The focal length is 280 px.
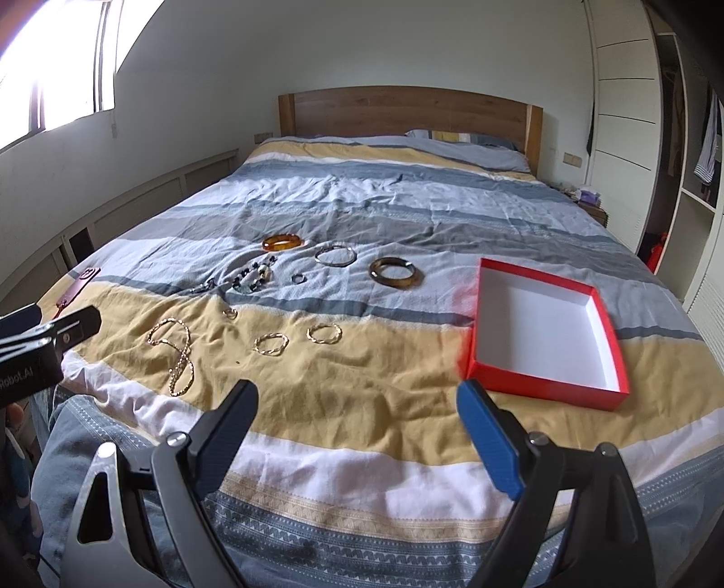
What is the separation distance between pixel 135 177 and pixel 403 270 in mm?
1577

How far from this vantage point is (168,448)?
61 millimetres

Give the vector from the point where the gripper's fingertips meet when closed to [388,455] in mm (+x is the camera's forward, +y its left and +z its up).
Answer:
(71, -23, -86)

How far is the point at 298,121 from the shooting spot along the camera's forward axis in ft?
5.40

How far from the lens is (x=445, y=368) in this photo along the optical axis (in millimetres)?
271

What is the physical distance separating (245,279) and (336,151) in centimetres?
123.1

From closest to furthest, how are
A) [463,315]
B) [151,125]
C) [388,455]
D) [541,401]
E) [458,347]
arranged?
[388,455], [541,401], [458,347], [463,315], [151,125]

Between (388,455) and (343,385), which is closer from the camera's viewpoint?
(388,455)

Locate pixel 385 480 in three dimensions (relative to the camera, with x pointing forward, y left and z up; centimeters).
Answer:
(18.6, -2.2, -13.8)

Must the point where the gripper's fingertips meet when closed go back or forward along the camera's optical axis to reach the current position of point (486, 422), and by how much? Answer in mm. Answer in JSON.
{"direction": "back", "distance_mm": 45}

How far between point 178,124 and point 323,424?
1.94 metres

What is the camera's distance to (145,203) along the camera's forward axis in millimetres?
1171

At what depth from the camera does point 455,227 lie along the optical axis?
0.57 metres

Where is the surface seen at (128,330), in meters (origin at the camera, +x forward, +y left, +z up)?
(0.312, 0.346, -0.039)

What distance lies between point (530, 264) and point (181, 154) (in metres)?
1.93

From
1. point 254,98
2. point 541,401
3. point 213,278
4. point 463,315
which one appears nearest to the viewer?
point 541,401

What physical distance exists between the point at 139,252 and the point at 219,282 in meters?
0.34

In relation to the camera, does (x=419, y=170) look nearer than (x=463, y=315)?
No

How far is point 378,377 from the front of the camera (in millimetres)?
268

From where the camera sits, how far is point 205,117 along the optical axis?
4.626 feet

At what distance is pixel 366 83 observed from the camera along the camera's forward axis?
143.3cm

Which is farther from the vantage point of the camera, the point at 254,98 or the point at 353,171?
the point at 254,98

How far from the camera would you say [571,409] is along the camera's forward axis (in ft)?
0.68

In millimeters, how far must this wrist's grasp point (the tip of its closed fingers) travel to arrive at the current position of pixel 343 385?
127

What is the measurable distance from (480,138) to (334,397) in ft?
5.96

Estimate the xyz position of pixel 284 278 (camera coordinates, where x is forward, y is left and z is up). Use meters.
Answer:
(0.413, 0.112, 0.039)

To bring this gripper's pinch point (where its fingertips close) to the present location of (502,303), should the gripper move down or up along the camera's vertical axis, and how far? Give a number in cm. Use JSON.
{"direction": "up", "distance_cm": 3.7}
